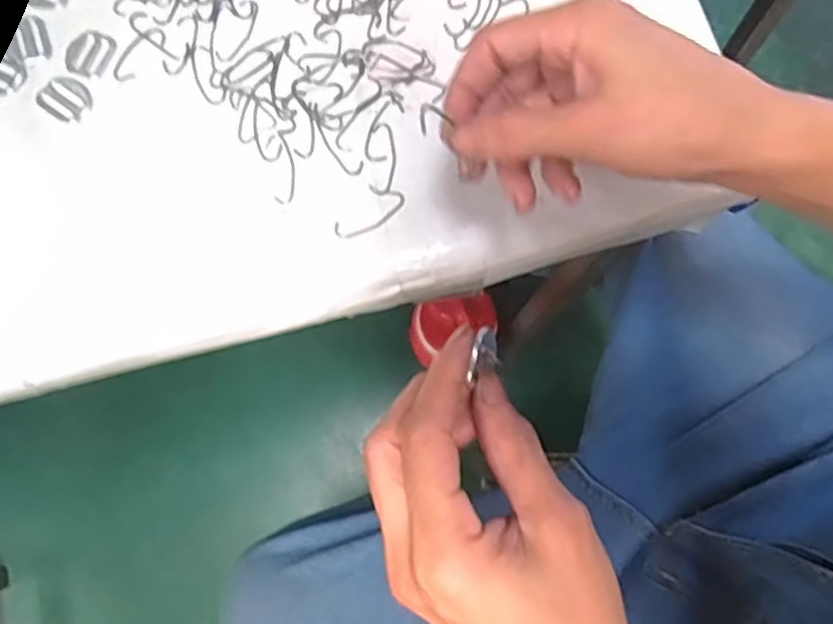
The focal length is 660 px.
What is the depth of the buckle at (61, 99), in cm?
35.8
